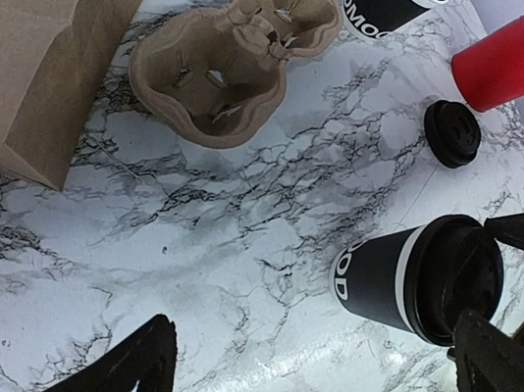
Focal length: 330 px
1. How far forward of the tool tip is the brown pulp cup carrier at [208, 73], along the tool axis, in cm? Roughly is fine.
Approximately 21 cm.
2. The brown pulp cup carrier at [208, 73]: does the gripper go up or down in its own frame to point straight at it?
Up.
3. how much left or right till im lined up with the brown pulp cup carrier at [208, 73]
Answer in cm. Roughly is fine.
Left 9 cm.
